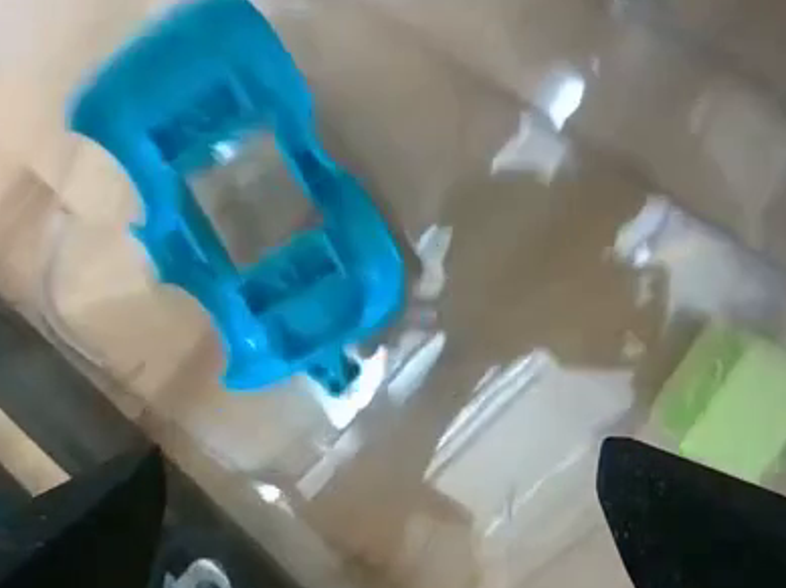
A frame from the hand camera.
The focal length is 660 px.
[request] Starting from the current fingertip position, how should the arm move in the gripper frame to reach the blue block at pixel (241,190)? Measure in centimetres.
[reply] Left: 4 cm; up: 3 cm; forward: 12 cm
